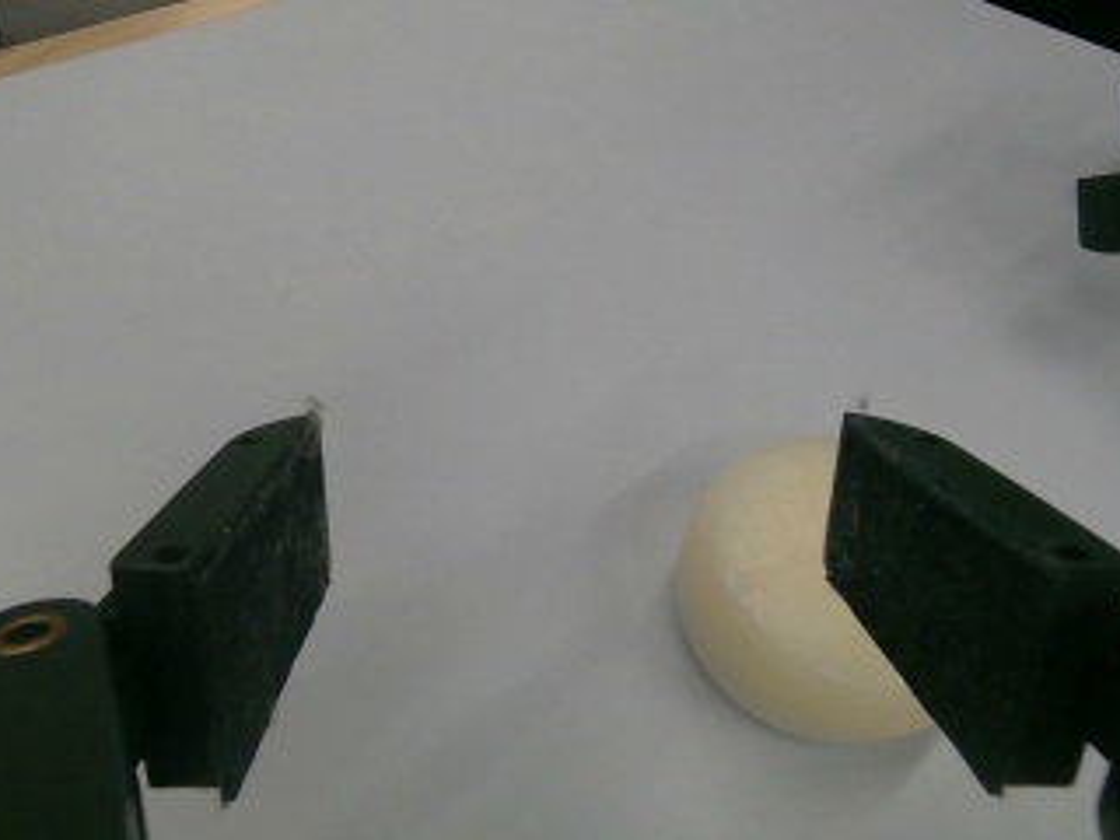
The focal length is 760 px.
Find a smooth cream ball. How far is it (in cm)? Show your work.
Pixel: (792, 656)
Opposite edges: (736, 467), (829, 739)
Size in the image = sqrt((829 - 736)^2 + (739 - 467)^2) = 287 px
Real size ≈ 5.9 cm
Depth = focal length * real size / size in the image = 760 * 5.9 / 287 = 15.6 cm
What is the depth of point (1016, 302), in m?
0.260
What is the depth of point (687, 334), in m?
0.246
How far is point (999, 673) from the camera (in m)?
0.071
